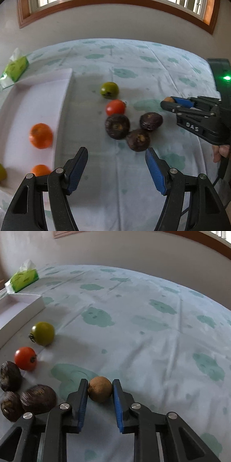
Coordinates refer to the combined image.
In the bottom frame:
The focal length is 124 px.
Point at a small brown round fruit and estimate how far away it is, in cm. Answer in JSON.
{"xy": [100, 389], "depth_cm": 10.7}
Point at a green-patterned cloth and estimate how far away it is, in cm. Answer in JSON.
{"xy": [160, 327], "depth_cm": 18.3}
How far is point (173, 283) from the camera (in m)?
0.329
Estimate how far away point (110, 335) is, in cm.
17.6
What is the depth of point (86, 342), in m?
0.171
